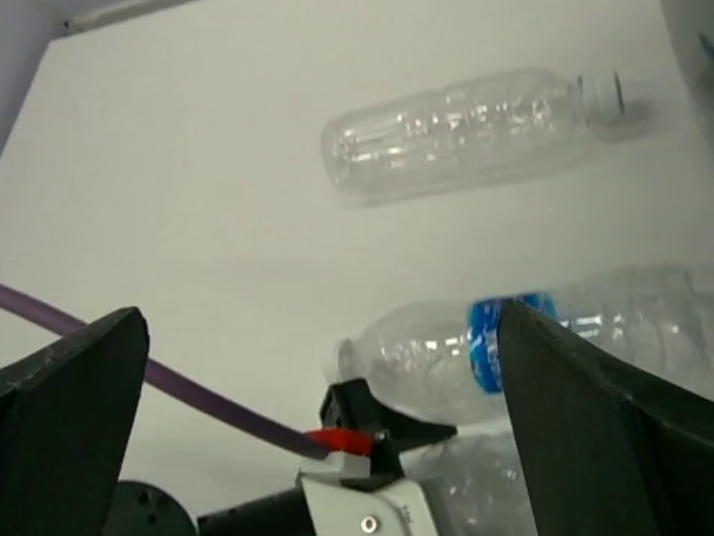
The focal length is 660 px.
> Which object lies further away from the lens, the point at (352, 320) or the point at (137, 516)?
The point at (352, 320)
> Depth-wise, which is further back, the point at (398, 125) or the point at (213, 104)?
The point at (213, 104)
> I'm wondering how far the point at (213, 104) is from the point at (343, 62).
6.0 in
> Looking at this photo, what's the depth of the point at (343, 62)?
23.5 in
